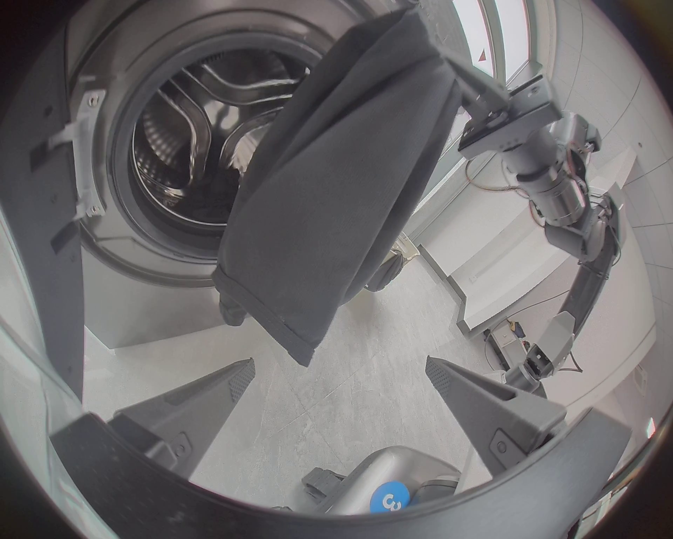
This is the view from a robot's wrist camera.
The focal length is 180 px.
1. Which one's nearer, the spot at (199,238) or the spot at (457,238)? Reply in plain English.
When the spot at (199,238) and the spot at (457,238) are compared by distance to the camera, the closer is the spot at (199,238).
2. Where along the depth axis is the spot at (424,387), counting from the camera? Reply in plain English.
Looking through the camera, the spot at (424,387) is about 79.5 centimeters away.
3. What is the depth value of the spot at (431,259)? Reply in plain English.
In this image, the depth of the spot at (431,259) is roughly 228.4 centimeters.
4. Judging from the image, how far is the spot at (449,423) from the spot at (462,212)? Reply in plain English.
As the crow flies, the spot at (449,423) to the spot at (462,212) is 215.7 centimeters.
